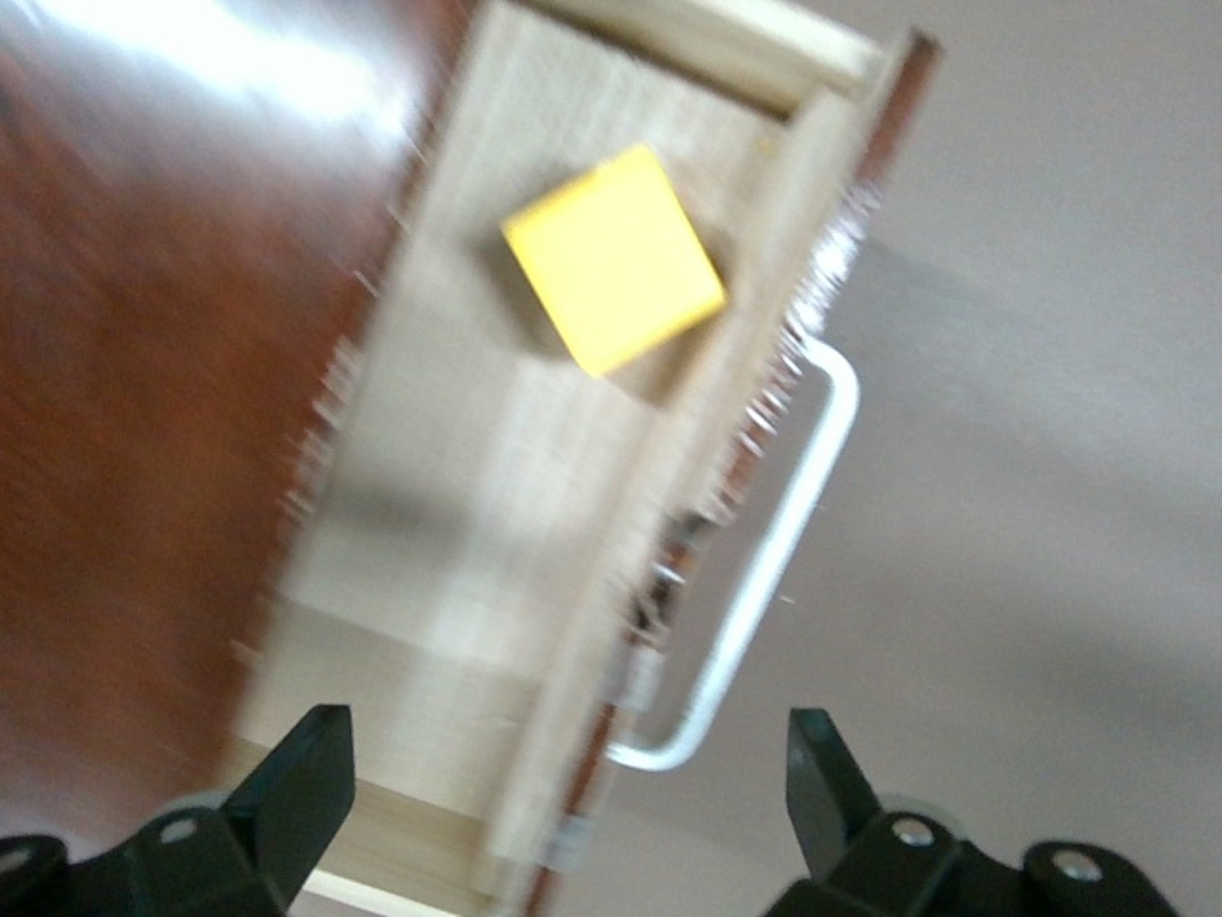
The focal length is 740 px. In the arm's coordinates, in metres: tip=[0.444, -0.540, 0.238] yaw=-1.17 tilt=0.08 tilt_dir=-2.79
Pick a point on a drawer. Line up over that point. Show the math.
Drawer: pixel (506, 491)
Where the gripper would land: (591, 573)
Error right in the image ≈ -0.033 m
Error up in the image ≈ 0.030 m
Image right, in the arm's axes = (cos(yaw), sin(yaw)) = (cos(-1.17), sin(-1.17)) = (0.390, -0.921)
Image up, in the arm's axes = (-sin(yaw), cos(yaw)) = (0.921, 0.390)
Move = error right · image right + error up · image up = -0.033 · (0.390, -0.921) + 0.030 · (0.921, 0.390) = (0.015, 0.042) m
New position = tip + move = (0.444, -0.540) + (0.015, 0.042) = (0.459, -0.498) m
Distance to move = √(0.015² + 0.042²) = 0.045 m
Lined up to begin with (within 0.02 m)? 0.045 ≥ 0.02, so no
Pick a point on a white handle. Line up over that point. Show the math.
White handle: pixel (799, 501)
Where the gripper would land: (591, 573)
Error right in the image ≈ 0.079 m
Error up in the image ≈ 0.027 m
Image right, in the arm's axes = (cos(yaw), sin(yaw)) = (cos(-1.17), sin(-1.17)) = (0.390, -0.921)
Image up, in the arm's axes = (-sin(yaw), cos(yaw)) = (0.921, 0.390)
Move = error right · image right + error up · image up = 0.079 · (0.390, -0.921) + 0.027 · (0.921, 0.390) = (0.056, -0.062) m
New position = tip + move = (0.444, -0.540) + (0.056, -0.062) = (0.500, -0.602) m
Distance to move = √(0.056² + (-0.062)²) = 0.084 m
Lined up to begin with (within 0.02 m)? 0.084 ≥ 0.02, so no
